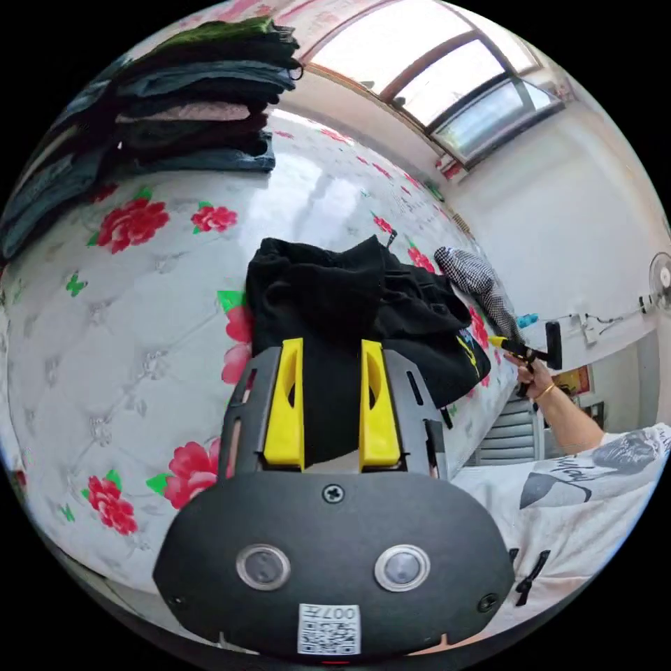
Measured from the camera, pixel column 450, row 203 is 154.8 centimetres away.
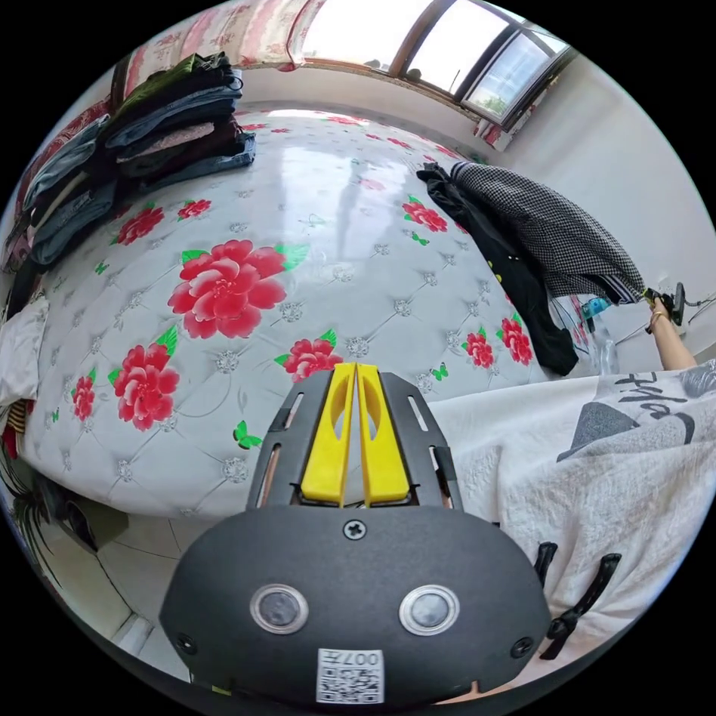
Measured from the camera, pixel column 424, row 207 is 54.6 centimetres away.
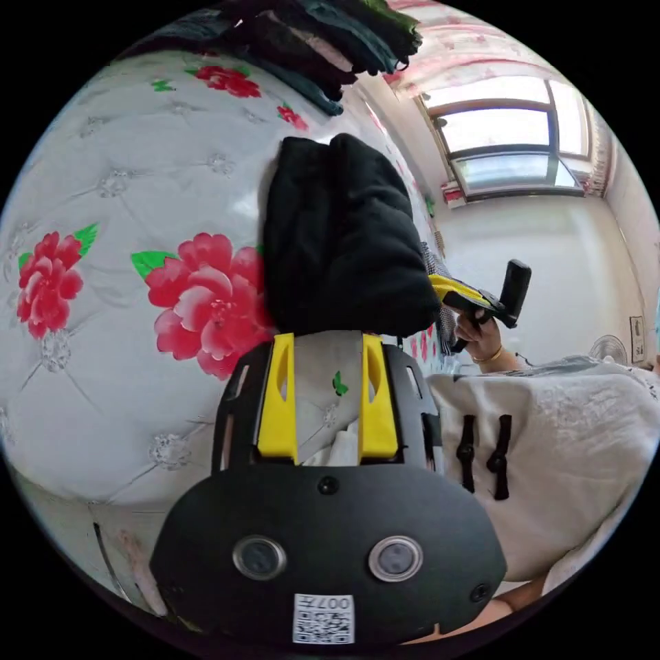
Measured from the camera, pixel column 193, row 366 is 13.0 centimetres away.
